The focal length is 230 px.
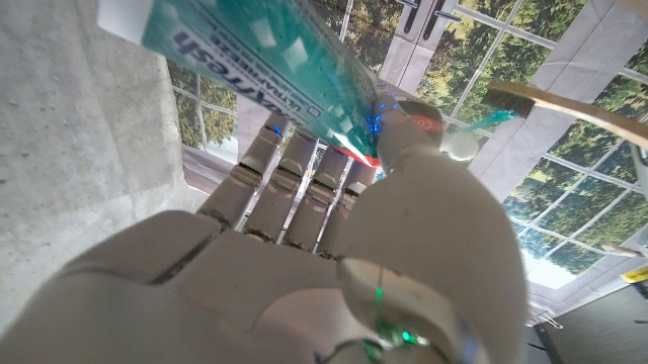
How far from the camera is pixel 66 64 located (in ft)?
1.52

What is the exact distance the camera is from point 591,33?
461 mm

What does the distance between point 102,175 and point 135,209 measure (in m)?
0.19

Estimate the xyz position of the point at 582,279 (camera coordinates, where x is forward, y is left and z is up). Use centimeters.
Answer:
(80.4, -90.5, -29.6)

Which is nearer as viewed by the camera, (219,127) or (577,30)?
(577,30)

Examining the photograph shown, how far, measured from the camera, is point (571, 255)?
2.484ft

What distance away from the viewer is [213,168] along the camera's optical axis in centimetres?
86.2

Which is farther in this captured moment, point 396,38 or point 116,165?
point 116,165

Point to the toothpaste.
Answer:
(253, 62)

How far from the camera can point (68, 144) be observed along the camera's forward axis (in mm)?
515

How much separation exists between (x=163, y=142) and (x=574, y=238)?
140.6 cm

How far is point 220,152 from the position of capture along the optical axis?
81.6 centimetres

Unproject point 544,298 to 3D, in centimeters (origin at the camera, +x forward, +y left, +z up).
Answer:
(88.9, -85.0, -39.8)

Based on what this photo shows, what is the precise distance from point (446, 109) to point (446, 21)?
0.18m

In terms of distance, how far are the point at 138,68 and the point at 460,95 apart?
853 millimetres

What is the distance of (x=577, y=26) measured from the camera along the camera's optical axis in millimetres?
458

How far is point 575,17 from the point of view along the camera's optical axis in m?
0.45

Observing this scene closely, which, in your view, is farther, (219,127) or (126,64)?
(219,127)
